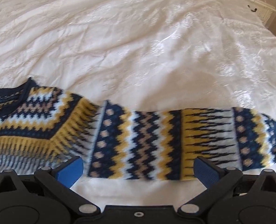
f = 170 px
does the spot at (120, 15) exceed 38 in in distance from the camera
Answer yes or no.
No
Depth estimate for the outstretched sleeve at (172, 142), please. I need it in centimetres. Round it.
25 cm
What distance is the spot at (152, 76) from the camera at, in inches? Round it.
14 in
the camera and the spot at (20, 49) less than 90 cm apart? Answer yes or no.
Yes
